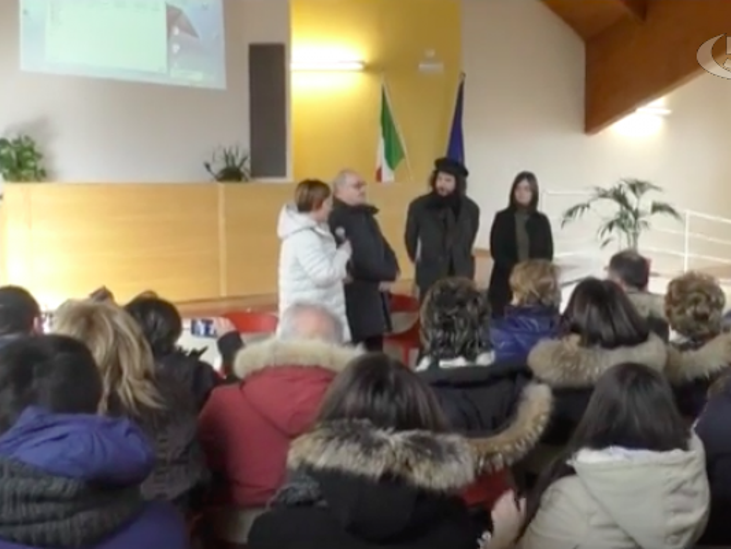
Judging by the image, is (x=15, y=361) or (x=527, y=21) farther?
(x=527, y=21)

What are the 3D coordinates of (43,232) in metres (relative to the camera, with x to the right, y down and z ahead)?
(-2.15, -0.28, 7.18)

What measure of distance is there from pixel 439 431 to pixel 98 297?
1.35 metres

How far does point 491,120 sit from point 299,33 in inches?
89.1

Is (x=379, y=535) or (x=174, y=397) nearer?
(x=379, y=535)

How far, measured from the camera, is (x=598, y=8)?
10.7m

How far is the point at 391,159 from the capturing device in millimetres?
9990

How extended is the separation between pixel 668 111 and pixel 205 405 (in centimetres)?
1065

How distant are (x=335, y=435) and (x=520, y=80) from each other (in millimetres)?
9769

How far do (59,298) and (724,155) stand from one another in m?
8.68

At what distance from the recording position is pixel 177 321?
2.79 metres

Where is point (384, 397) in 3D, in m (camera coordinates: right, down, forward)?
(0.03, 0.21, 1.84)

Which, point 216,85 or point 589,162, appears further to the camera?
point 589,162

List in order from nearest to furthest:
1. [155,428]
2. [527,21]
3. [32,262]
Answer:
1. [155,428]
2. [32,262]
3. [527,21]

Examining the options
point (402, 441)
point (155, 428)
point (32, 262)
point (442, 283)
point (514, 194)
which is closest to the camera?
point (402, 441)

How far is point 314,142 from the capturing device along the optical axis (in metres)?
10.1

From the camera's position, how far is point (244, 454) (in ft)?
8.27

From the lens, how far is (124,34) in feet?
24.8

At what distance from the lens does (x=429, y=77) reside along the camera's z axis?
10.2 m

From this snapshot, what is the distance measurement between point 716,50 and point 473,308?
7.74m

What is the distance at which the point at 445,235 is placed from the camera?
5475 millimetres

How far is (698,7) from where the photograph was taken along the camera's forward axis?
9.27 metres

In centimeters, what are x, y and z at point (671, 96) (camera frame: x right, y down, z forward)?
(355, -206, 1236)
